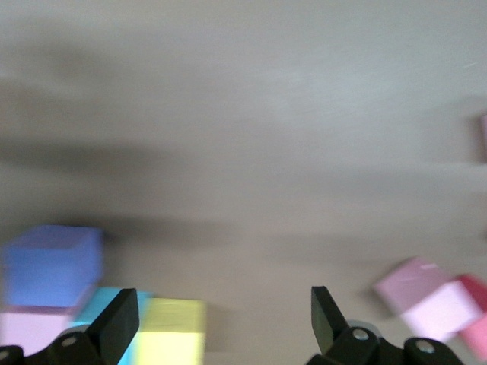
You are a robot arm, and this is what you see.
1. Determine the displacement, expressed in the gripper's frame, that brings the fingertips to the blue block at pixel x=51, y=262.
You'd move 16.5 cm left, 2.4 cm down and 10.1 cm forward.
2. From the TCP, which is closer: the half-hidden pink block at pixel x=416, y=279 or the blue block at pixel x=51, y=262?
It would be the blue block.
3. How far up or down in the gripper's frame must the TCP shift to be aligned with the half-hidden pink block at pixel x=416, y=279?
It's 7.1 cm down in the gripper's frame.
